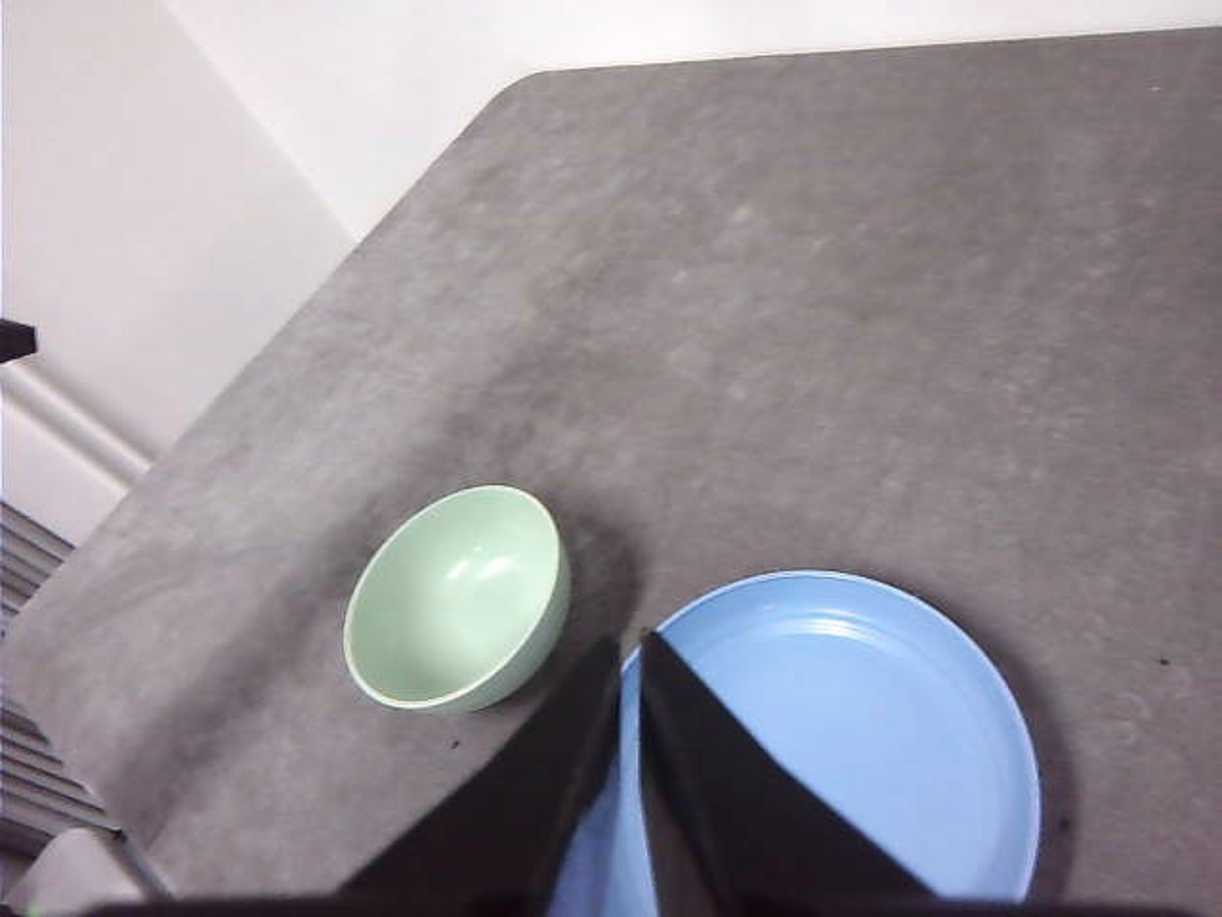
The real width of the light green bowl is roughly 134 millimeters.
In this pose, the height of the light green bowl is 49 millimeters.
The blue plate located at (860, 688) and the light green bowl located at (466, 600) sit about 244 millimeters from each other.
